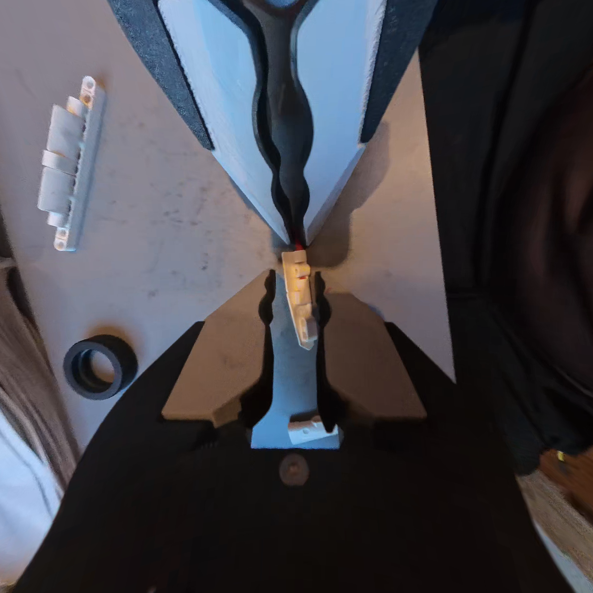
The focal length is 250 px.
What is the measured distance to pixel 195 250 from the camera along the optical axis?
6.29 inches

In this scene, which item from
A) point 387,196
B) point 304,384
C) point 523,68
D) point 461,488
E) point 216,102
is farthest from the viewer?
point 523,68

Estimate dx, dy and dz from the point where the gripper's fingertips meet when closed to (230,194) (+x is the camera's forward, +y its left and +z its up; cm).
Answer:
(0.0, 4.0, 4.8)

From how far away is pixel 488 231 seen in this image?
0.738ft

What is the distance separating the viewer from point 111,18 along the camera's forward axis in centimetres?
14.3

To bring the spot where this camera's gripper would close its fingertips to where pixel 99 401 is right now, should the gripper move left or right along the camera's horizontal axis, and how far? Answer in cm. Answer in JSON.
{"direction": "left", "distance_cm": 14.4}

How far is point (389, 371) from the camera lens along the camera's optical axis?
0.246ft

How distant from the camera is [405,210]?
0.145 m

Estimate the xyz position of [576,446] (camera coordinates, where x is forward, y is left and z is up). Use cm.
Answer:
(24.2, -27.2, -14.5)

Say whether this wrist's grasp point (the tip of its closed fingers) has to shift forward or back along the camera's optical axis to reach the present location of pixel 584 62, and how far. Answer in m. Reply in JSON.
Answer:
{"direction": "forward", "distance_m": 0.032}

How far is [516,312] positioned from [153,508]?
279 millimetres

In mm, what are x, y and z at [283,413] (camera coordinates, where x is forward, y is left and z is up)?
(172, 9, -81)

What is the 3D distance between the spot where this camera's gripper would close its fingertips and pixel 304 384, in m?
0.076

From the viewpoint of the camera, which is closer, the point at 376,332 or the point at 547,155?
the point at 376,332

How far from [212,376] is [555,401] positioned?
326 mm

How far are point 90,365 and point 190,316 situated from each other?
0.085 m

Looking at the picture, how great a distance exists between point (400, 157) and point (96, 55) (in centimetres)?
18.8

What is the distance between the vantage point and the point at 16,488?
171 millimetres

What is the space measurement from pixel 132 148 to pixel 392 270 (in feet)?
0.577

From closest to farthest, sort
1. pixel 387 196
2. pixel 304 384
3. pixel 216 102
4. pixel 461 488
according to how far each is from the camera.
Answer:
1. pixel 461 488
2. pixel 216 102
3. pixel 387 196
4. pixel 304 384

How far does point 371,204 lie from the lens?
0.146 m

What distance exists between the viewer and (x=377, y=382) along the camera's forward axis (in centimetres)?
7.2

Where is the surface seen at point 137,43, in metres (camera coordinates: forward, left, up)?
(0.077, 0.049, 0.079)

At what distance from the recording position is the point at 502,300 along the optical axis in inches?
8.93

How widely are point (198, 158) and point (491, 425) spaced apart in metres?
0.343

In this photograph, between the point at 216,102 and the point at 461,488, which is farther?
the point at 216,102

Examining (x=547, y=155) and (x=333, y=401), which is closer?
(x=333, y=401)
